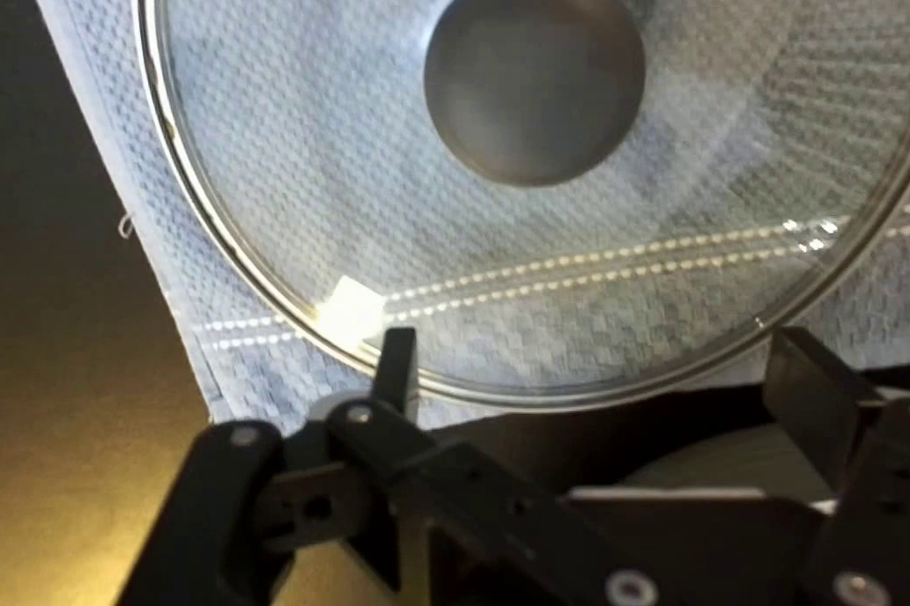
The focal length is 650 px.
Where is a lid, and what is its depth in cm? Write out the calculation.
Position in the image: (456, 197)
Endpoints: (187, 190), (905, 190)
Size in pixels = 905 − 187 = 718 px
Physical size ≈ 25.6 cm
Distance = focal length × physical size / size in pixels = 650 × 25.6 / 718 = 23.2 cm
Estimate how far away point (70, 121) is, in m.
0.243
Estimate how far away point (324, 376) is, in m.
0.275
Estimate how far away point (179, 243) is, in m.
0.257
